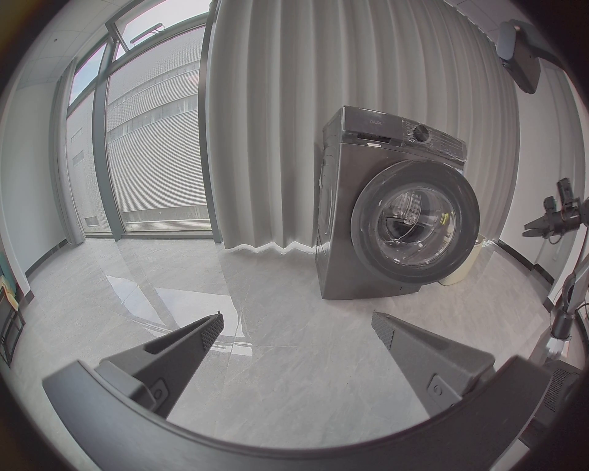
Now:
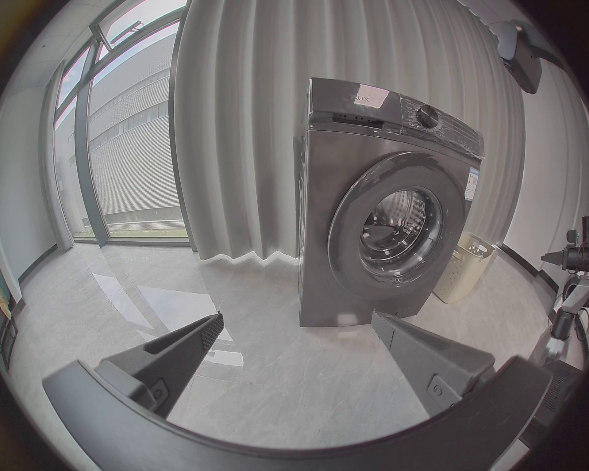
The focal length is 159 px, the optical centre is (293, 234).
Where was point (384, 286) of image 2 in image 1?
[391, 262]
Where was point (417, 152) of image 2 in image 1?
[413, 159]
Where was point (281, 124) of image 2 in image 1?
[304, 131]
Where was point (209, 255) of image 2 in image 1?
[233, 244]
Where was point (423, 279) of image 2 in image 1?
[421, 257]
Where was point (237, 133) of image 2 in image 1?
[265, 137]
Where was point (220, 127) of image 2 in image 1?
[250, 131]
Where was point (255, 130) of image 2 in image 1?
[281, 135]
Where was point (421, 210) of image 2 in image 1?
[417, 201]
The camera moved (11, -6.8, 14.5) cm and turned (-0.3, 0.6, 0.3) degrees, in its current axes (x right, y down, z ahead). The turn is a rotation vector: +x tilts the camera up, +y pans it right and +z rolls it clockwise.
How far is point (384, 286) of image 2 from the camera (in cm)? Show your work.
In image 1: (391, 262)
Lens distortion: too large to triangulate
Depth by eye: about 50.2 cm
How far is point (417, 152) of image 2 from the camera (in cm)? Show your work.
In image 1: (413, 159)
Lens distortion: too large to triangulate
Depth by eye: about 30.0 cm
